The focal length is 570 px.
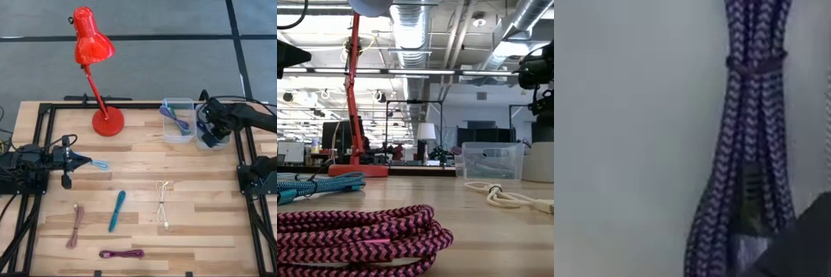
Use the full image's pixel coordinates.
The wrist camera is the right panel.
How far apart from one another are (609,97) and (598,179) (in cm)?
2.3

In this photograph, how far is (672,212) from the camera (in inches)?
6.72

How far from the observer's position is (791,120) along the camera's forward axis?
0.164 meters

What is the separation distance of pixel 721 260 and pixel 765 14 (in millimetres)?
69

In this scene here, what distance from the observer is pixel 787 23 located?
160 mm

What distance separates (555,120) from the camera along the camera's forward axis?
165 mm

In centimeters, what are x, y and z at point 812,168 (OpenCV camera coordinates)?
(3.6, 0.9, 16.6)

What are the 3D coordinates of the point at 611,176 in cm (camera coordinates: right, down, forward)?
(-2.1, 1.0, 16.8)

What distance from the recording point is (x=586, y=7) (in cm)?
16.0

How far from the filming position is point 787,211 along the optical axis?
0.527 ft

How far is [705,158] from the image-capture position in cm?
16.8

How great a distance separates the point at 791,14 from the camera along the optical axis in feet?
0.525

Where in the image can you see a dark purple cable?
[760,64]
